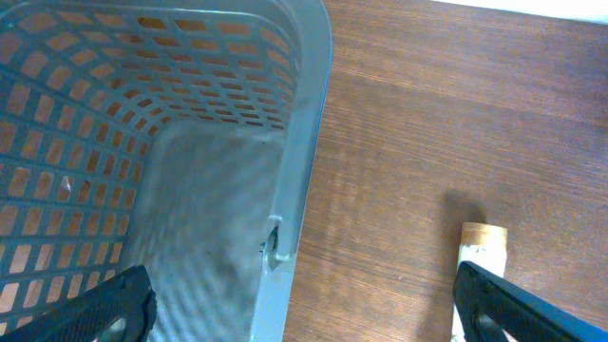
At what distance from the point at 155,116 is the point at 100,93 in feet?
0.276

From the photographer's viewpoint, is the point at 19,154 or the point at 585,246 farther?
the point at 585,246

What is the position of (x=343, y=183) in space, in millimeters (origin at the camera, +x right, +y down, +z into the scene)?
(53, 17, 434)

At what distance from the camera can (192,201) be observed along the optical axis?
1.358ft

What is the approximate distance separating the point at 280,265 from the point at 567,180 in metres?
0.433

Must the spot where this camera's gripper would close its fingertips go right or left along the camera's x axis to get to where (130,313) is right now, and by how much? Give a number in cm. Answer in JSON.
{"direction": "left", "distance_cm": 4.8}

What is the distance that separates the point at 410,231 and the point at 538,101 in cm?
25.2

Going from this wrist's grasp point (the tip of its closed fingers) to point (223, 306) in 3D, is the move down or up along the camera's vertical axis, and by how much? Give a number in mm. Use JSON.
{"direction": "down", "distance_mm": 134}

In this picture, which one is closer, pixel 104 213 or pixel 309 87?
pixel 309 87

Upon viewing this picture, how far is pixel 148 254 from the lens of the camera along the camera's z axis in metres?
0.407

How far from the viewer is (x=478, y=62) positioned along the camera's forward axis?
17.41 inches

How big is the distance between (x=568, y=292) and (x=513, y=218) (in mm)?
102

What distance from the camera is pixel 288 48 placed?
0.204 meters

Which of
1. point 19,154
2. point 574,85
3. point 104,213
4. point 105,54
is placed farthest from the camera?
point 574,85

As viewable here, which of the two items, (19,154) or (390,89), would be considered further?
(390,89)

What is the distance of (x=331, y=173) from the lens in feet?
1.441

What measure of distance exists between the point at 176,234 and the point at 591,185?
54.1cm

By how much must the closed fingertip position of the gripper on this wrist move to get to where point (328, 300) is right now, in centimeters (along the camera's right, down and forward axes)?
(3.1, 13.6, 31.0)

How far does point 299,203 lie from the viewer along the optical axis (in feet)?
0.465

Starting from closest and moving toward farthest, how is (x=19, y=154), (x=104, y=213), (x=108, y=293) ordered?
(x=108, y=293), (x=19, y=154), (x=104, y=213)

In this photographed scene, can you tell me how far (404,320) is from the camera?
38.9 cm

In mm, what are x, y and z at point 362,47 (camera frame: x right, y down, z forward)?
(87, -190, 472)

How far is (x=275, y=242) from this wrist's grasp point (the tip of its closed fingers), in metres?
0.044

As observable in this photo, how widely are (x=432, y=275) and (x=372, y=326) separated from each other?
0.332 feet

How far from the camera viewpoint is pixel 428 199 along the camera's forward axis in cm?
41.5

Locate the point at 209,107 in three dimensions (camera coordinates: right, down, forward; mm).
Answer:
(-119, -79, 381)

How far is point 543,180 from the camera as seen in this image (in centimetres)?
39.9
